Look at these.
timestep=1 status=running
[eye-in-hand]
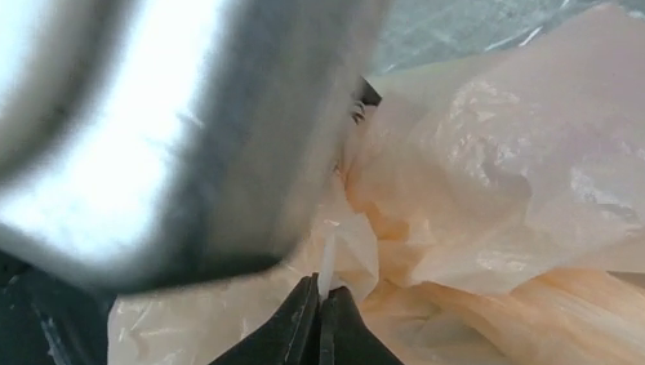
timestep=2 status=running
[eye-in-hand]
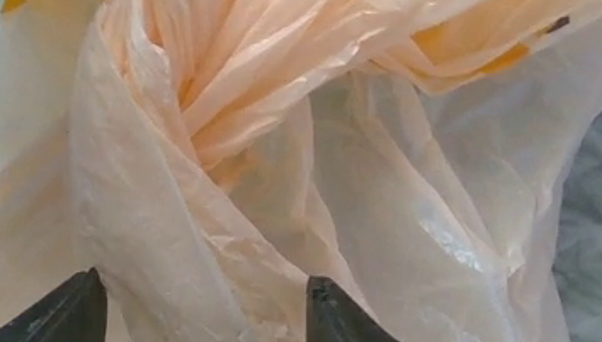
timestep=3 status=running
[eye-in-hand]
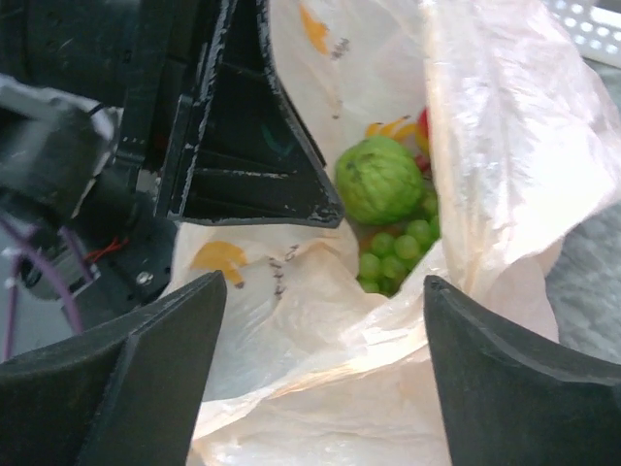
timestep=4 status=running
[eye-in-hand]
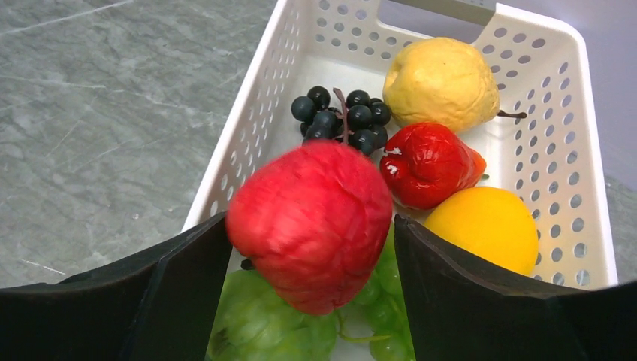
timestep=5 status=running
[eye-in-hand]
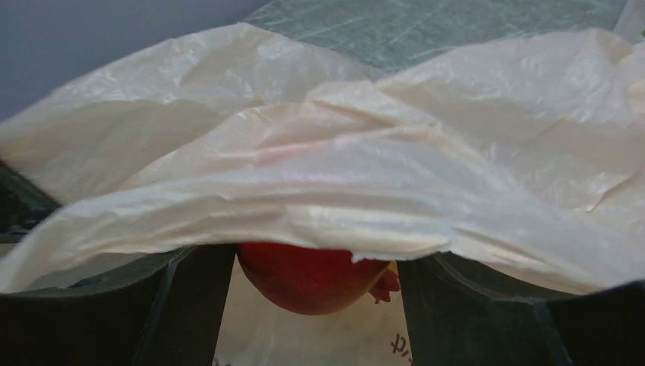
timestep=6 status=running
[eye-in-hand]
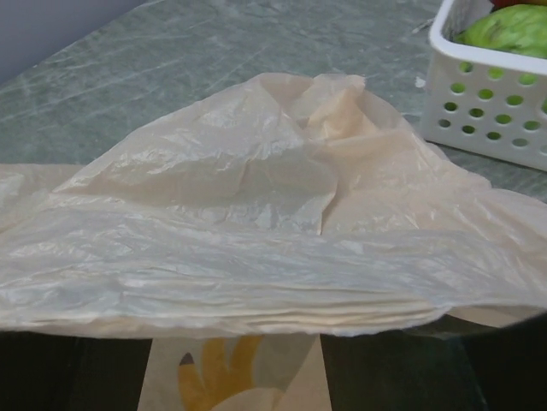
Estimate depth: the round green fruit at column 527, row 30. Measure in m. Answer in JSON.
{"result_m": 0.209}
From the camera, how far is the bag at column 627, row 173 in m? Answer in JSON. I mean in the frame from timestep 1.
{"result_m": 0.128}
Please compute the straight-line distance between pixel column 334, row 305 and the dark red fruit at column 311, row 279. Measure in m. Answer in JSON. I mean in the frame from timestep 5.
{"result_m": 0.016}
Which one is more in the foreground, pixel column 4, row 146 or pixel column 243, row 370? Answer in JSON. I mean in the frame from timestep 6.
{"result": "pixel column 243, row 370"}
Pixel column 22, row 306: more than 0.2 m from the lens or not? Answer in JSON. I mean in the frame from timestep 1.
{"result": true}
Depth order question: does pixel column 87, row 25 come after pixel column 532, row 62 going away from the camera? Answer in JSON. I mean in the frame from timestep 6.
{"result": true}
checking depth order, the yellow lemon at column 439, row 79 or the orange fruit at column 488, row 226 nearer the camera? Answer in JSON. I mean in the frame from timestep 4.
{"result": "orange fruit"}
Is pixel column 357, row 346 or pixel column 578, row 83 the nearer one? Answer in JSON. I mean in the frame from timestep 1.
{"result": "pixel column 357, row 346"}
